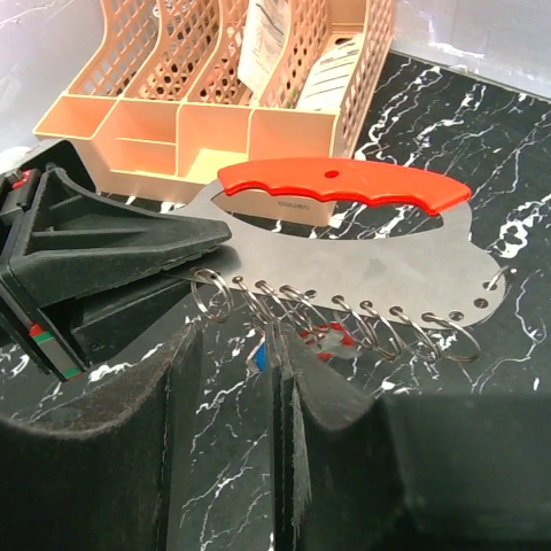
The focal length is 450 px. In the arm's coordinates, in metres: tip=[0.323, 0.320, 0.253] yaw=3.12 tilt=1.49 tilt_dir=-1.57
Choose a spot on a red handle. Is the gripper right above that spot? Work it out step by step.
Red handle: at (372, 183)
Spot straight below the gripper: (311, 473)
Gap right in the image ≈ 0.056 m
Gap up in the image ≈ 0.071 m
Image right, in the arm's axes = (cos(yaw), sin(yaw)) = (cos(3.12), sin(3.12)) = (-1.000, 0.022)
Image up, in the arm's axes = (-sin(yaw), cos(yaw)) = (-0.022, -1.000)
Move = gap right * image right + gap up * image up = 0.056 * (-1.000, 0.022) + 0.071 * (-0.022, -1.000) = (-0.058, -0.070) m
Target = tip + move = (0.323, 0.320) + (-0.058, -0.070) = (0.265, 0.250) m
Length of the move = sqrt((-0.058)^2 + (-0.070)^2) = 0.091 m
Lined up (within 0.02 m)? 0.091 >= 0.02, so no
